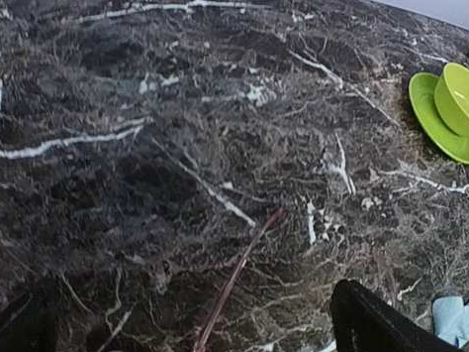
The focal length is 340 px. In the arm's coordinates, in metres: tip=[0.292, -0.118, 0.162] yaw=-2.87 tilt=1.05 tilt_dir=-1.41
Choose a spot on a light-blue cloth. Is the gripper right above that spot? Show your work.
Light-blue cloth: pixel (454, 326)
Spot straight below the gripper: (155, 326)
Error right in the picture ≈ 0.279 m
Error up in the picture ≈ -0.040 m
Picture right, in the arm's axes = (cos(yaw), sin(yaw)) = (cos(-2.87), sin(-2.87)) = (-0.963, -0.268)
Picture up, in the arm's axes = (-sin(yaw), cos(yaw)) = (0.268, -0.963)
Move = error right × picture right + error up × picture up = 0.279 × (-0.963, -0.268) + (-0.040) × (0.268, -0.963) = (-0.279, -0.036) m
New position = tip + move = (0.292, -0.118) + (-0.279, -0.036) = (0.013, -0.154) m
Length of the move = √((-0.279)² + (-0.036)²) = 0.281 m
Lined up (within 0.02 m)? 0.281 ≥ 0.02, so no
